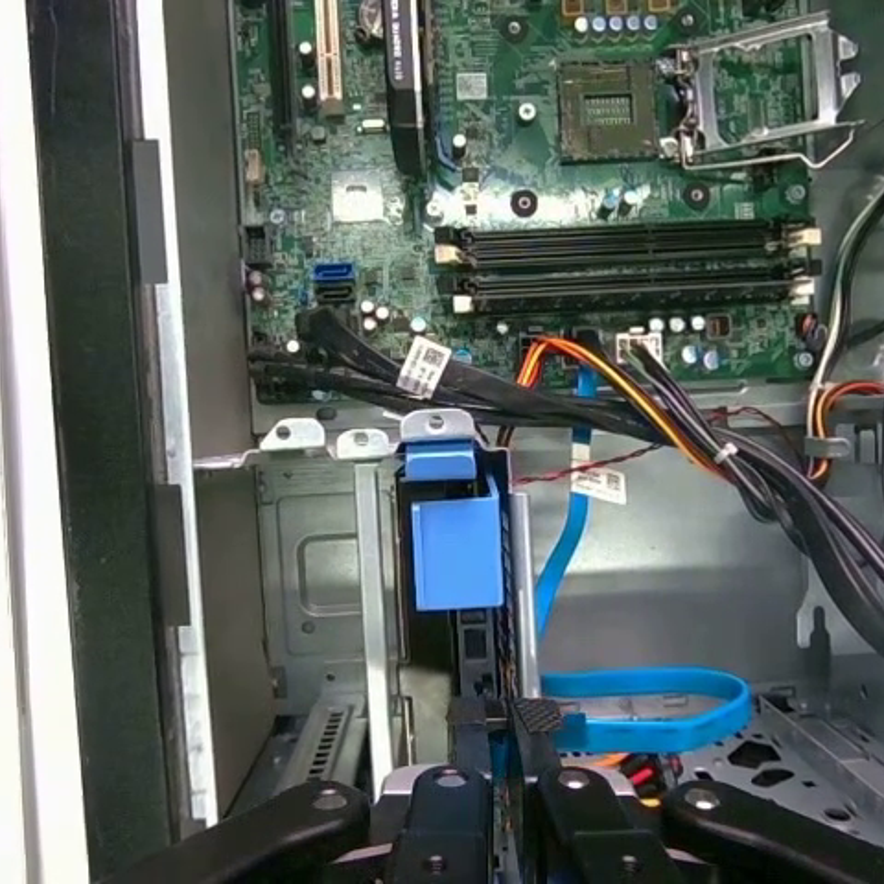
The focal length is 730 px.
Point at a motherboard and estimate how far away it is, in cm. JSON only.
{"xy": [466, 179], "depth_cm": 31.4}
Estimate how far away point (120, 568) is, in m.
0.157
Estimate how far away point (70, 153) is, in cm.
15.5
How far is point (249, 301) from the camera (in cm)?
30.9
